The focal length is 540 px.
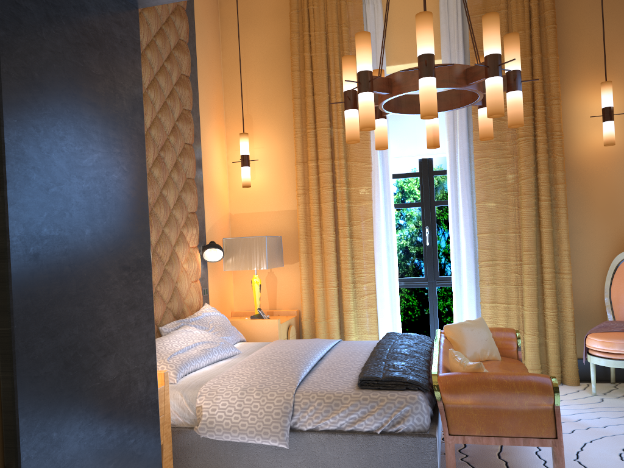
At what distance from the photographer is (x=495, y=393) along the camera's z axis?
2737 mm

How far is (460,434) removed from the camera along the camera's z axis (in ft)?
9.29

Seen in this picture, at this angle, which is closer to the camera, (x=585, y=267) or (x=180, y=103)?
(x=180, y=103)

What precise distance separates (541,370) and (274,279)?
2.61 metres

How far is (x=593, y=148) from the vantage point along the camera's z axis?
4758 mm

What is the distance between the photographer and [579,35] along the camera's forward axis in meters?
4.78

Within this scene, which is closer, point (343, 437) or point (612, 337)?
point (343, 437)

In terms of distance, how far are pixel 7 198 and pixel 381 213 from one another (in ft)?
13.5

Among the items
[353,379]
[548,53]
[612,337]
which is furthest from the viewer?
[548,53]

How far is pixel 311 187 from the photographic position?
16.9ft

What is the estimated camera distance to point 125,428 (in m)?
1.55

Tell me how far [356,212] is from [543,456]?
265 cm

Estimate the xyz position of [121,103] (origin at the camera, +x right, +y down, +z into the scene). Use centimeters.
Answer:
(-57, -42, 161)

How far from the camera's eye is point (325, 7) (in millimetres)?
5155

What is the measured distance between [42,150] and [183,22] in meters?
3.70

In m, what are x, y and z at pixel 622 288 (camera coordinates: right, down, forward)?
(2.60, 0.36, 4.53)

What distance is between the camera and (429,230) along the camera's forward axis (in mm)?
5334

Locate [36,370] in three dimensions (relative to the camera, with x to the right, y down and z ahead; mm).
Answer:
(-628, 286, 1230)

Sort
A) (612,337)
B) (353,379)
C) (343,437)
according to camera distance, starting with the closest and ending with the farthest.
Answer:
(343,437) → (353,379) → (612,337)

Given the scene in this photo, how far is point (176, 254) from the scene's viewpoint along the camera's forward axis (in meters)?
4.28

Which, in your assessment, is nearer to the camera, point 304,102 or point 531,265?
point 531,265

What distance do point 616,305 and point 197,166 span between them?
3.80m

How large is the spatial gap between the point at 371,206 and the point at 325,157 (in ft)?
2.09
